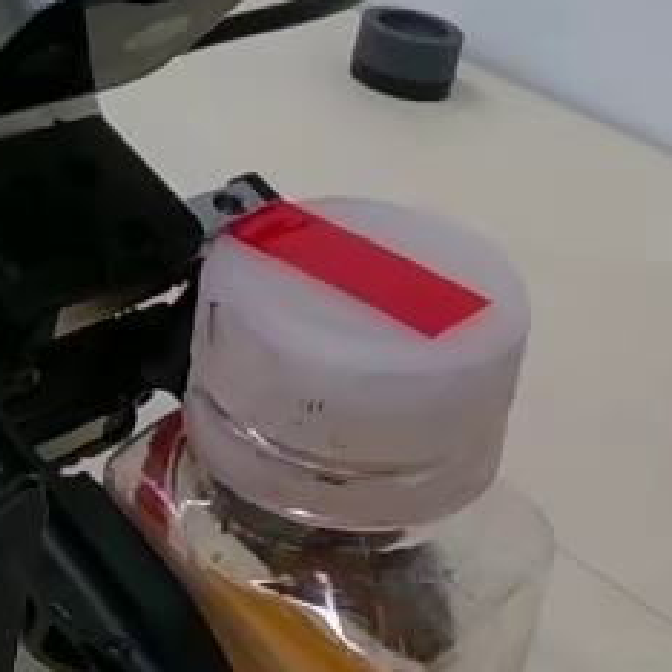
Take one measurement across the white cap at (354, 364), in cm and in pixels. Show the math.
Actual size ≈ 4.0 cm
Opposite edges: (195, 330), (513, 398)
Size in the image = √((513 − 195)² + (398 − 330)²) = 325 px
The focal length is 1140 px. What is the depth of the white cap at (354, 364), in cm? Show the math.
Distance = focal length × actual size ÷ size in the image = 1140 × 4.0 ÷ 325 = 14.0 cm
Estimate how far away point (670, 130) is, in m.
0.697
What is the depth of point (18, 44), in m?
0.143
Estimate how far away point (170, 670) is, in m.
0.147
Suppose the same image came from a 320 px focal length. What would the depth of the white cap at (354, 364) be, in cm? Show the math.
Distance = focal length × actual size ÷ size in the image = 320 × 4.0 ÷ 325 = 3.9 cm
